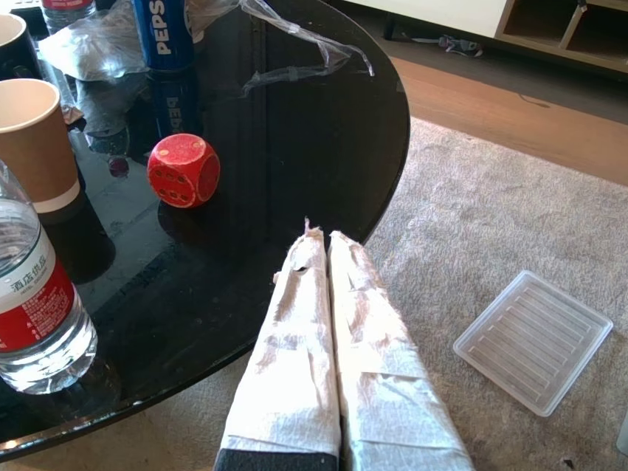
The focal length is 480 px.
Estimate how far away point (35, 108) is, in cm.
39.5
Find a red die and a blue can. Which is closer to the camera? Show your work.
Red die: pixel (181, 161), depth ≈ 41.1 cm
Blue can: pixel (165, 52), depth ≈ 59.0 cm
Compare the depths: 41.1 < 59.0
Closer: red die
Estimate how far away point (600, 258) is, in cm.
101.1
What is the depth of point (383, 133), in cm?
52.6
